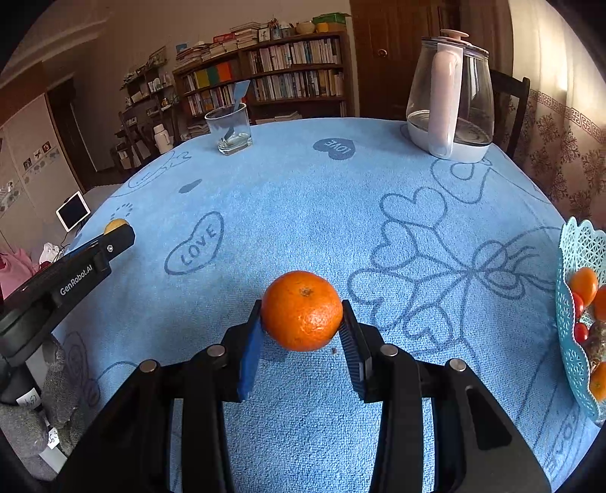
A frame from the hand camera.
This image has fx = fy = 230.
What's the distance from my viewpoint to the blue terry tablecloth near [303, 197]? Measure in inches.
approx. 9.4 in

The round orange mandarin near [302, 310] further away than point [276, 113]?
no

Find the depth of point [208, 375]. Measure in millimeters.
approx. 61 mm

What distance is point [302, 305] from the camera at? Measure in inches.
approx. 3.8 in

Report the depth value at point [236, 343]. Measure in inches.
approx. 3.1 in

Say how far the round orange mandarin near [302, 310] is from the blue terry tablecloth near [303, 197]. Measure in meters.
approx. 0.164 m

